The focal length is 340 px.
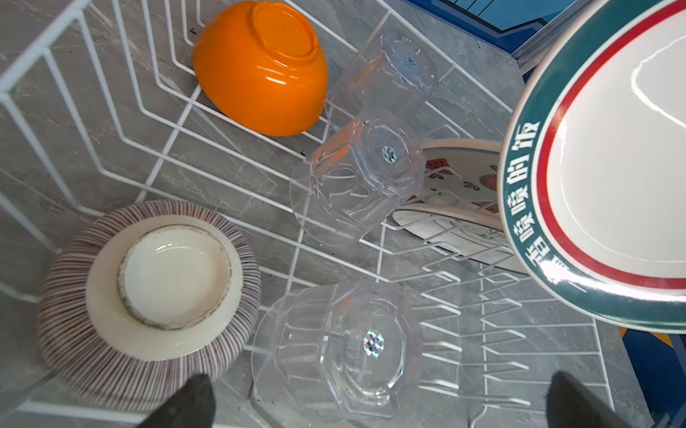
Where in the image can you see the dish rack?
[46, 50]

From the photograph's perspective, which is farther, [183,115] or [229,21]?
[183,115]

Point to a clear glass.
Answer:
[356, 347]

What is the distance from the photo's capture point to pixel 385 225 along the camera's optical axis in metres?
0.37

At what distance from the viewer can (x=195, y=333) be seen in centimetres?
18.1

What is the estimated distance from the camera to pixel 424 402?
326 millimetres

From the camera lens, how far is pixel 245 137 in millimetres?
322

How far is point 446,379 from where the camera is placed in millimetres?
347

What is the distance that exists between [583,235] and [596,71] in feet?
0.31

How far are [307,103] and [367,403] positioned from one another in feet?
0.71

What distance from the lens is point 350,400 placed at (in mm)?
179

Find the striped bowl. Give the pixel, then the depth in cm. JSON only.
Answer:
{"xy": [149, 300], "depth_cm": 17.7}

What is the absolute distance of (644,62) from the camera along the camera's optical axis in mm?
142

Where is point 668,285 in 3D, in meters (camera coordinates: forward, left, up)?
(0.195, -0.205, -0.042)

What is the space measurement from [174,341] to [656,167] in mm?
266

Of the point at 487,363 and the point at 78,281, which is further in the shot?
the point at 487,363

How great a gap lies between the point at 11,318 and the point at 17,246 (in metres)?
0.04

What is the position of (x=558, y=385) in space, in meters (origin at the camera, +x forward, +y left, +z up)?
(0.086, -0.057, -0.043)

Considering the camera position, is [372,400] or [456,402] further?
[456,402]

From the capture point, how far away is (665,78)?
0.14 m

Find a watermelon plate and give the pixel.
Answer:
(457, 178)
